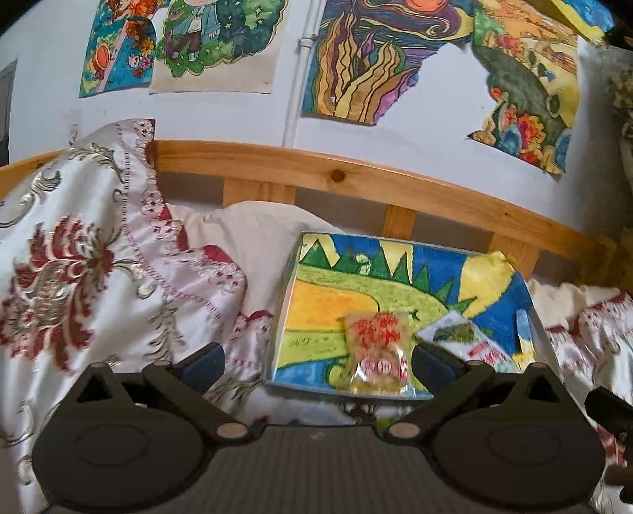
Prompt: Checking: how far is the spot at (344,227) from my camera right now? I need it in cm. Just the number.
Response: 45.9

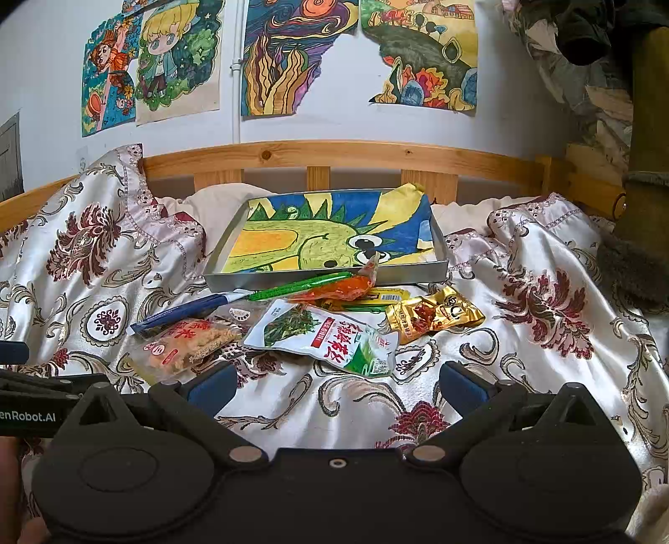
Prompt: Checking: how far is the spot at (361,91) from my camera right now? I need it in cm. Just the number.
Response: 57.7

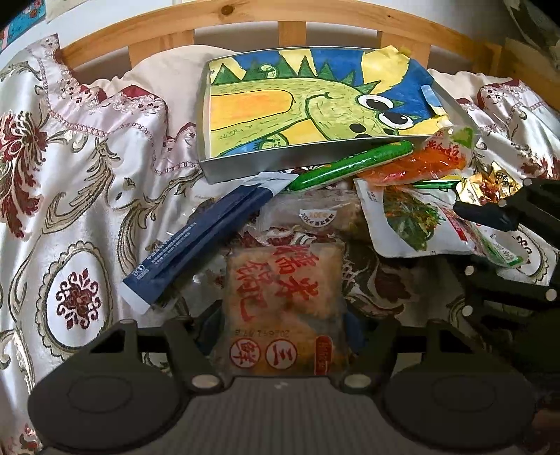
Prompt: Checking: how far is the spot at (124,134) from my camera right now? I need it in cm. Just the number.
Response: 22.2

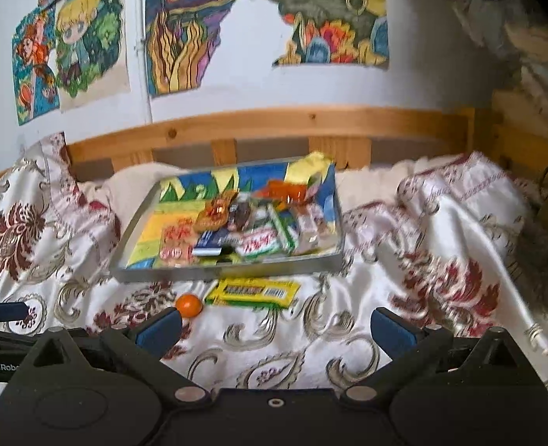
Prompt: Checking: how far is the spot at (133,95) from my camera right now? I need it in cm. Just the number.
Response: 59.6

